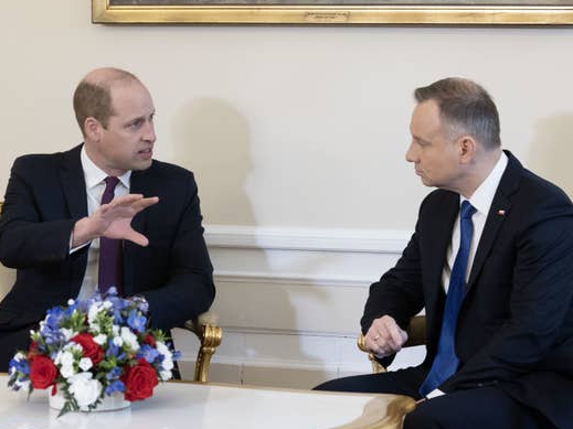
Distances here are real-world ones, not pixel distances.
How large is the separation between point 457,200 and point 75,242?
1238mm

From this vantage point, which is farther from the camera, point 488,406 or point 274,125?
point 274,125

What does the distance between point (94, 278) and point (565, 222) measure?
5.35 feet

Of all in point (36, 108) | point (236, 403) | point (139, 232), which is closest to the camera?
point (236, 403)

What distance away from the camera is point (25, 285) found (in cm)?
383

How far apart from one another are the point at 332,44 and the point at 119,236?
1315 millimetres

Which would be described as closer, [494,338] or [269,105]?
[494,338]

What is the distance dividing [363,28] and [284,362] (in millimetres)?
1379

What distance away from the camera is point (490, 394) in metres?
3.05

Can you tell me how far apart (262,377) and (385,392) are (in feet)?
3.81

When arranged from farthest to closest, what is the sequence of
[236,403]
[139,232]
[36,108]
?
1. [36,108]
2. [139,232]
3. [236,403]

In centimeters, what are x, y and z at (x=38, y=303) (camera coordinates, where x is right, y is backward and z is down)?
(-87, -380, 31)

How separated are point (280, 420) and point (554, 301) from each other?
36.7 inches

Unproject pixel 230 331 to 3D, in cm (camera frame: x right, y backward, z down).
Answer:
(-23, -449, 48)

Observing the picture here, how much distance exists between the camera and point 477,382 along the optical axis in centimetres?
310

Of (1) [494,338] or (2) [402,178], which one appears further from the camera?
(2) [402,178]

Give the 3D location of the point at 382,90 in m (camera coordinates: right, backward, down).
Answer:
(0.37, -4.26, -0.48)

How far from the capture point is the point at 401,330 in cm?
336

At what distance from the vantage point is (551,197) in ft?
10.4

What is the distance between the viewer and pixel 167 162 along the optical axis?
431 cm

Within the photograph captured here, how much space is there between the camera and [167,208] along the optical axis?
3894 mm

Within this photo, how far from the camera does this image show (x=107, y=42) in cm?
444

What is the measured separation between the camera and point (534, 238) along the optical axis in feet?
10.2
